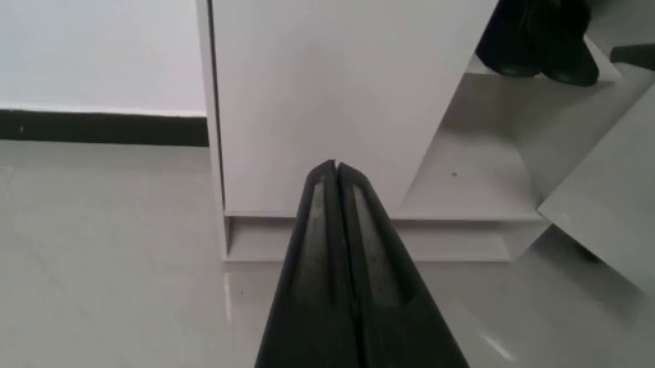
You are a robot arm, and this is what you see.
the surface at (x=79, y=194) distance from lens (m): 0.545
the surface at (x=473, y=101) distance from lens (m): 0.603
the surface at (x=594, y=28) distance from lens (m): 0.446
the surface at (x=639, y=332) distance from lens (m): 0.569
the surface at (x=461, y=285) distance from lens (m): 0.571
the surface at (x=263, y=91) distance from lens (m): 0.329
